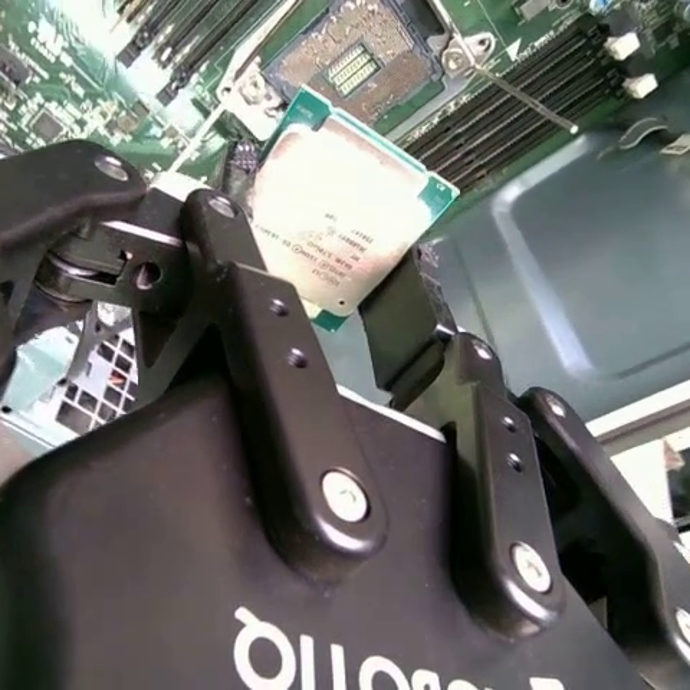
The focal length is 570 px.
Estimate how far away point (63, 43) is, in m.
0.24
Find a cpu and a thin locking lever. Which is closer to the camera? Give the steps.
Cpu: pixel (345, 209), depth ≈ 14.3 cm
Thin locking lever: pixel (532, 101), depth ≈ 24.6 cm
Compare the depths: 14.3 < 24.6
Closer to the camera: cpu
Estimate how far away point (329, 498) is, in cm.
6.6
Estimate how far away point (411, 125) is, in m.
0.26
